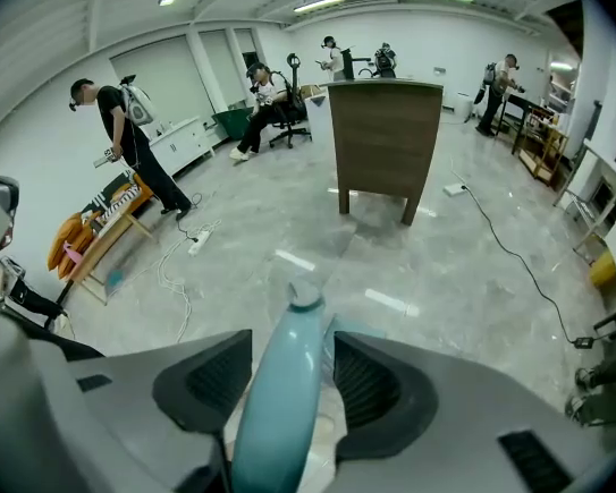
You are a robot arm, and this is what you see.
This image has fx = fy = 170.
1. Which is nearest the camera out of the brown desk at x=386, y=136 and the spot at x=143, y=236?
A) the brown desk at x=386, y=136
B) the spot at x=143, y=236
A)
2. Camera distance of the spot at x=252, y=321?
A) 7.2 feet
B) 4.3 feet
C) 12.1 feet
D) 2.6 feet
D)
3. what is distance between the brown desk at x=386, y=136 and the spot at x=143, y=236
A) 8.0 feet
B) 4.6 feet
A)
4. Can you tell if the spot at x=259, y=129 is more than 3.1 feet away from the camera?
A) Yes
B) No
A)
